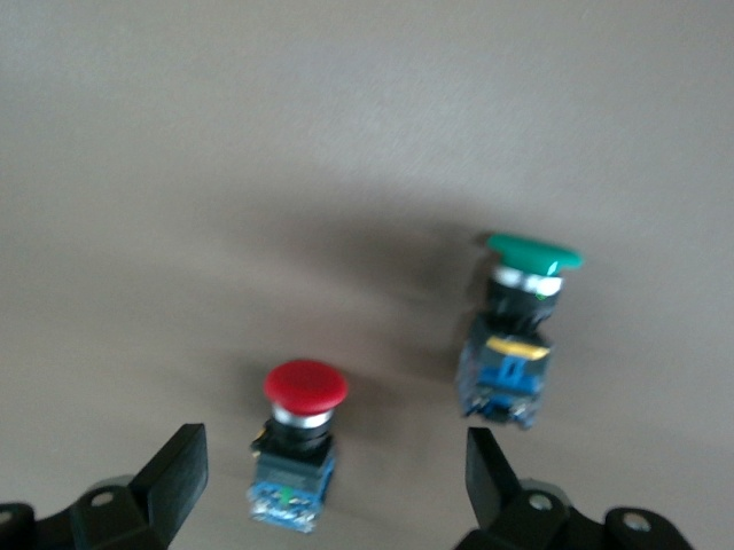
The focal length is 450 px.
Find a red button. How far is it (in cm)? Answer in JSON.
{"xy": [306, 386], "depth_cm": 20.9}
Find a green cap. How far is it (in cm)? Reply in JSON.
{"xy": [523, 254], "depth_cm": 17.9}
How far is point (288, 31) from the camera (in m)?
0.200
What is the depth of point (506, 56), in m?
0.191
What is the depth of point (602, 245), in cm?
20.2
